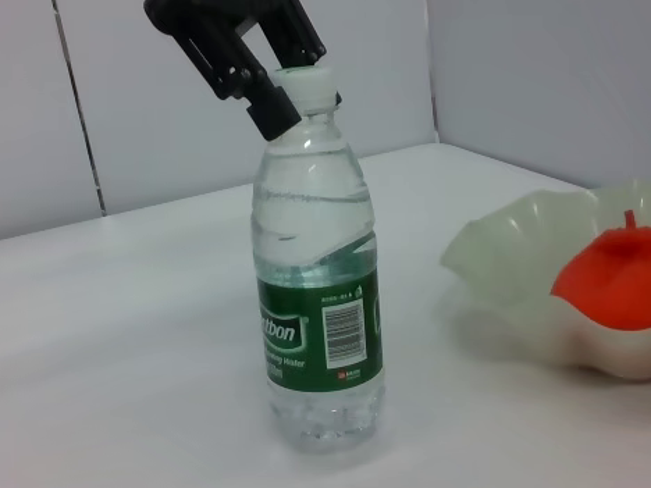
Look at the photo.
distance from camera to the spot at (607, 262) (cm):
46
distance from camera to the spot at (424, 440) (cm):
44
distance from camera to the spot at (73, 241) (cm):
84
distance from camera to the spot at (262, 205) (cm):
41
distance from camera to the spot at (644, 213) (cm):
58
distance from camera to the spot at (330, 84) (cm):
39
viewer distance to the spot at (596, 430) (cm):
43
